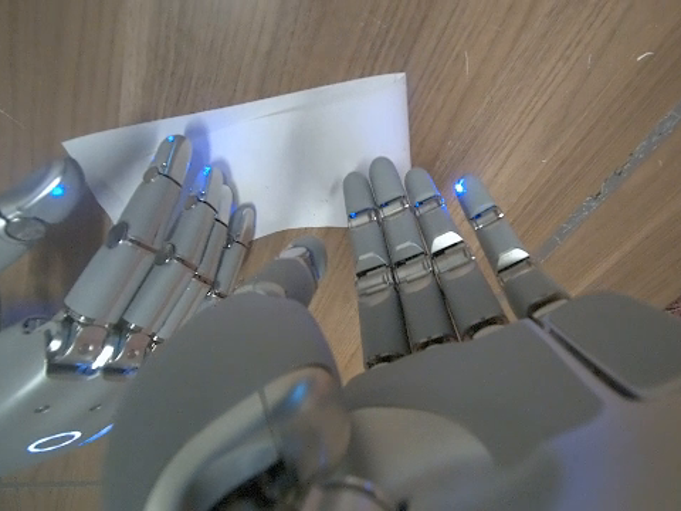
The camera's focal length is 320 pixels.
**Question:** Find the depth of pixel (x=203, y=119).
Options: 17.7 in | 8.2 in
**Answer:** 8.2 in

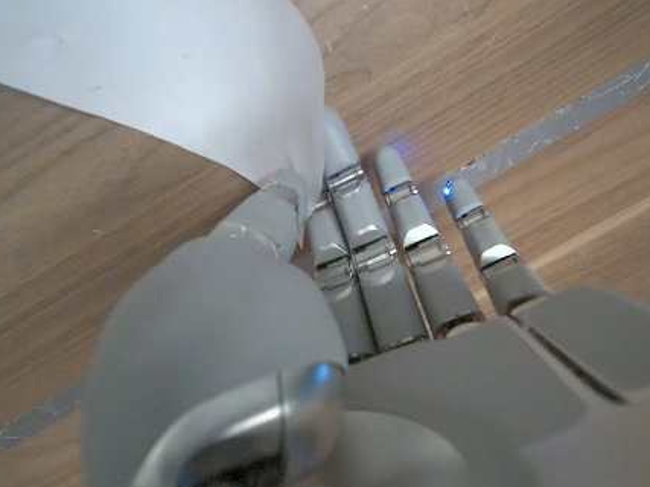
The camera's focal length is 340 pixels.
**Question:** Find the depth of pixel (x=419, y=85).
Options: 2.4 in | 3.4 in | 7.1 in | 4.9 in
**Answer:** 7.1 in

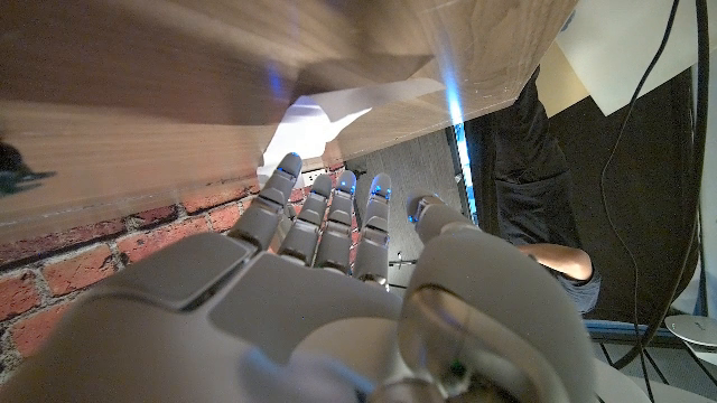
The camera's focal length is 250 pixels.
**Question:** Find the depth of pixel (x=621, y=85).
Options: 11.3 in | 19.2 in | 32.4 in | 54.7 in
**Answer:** 54.7 in

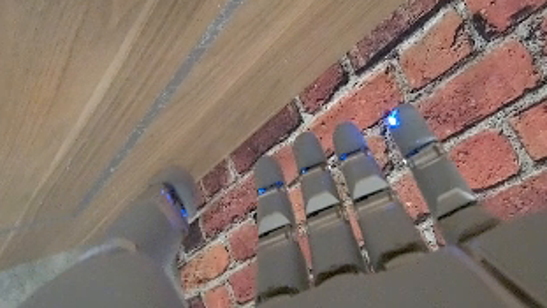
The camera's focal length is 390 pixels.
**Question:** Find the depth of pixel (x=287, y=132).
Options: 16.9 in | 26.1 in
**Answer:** 26.1 in

